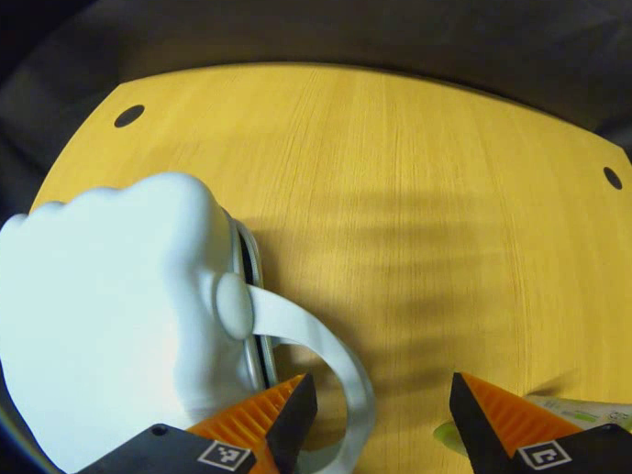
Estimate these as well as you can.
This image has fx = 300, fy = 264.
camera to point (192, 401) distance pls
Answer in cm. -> 9.9 centimeters or so.
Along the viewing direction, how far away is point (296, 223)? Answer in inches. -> About 12.1 inches from the camera.
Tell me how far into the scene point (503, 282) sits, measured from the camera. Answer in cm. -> Approximately 27.9 centimeters.
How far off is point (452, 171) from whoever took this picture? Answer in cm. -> It's about 33.8 centimeters away.
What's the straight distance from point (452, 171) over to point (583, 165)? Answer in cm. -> Close to 31.8 centimeters.
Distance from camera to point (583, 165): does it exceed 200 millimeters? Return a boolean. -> true
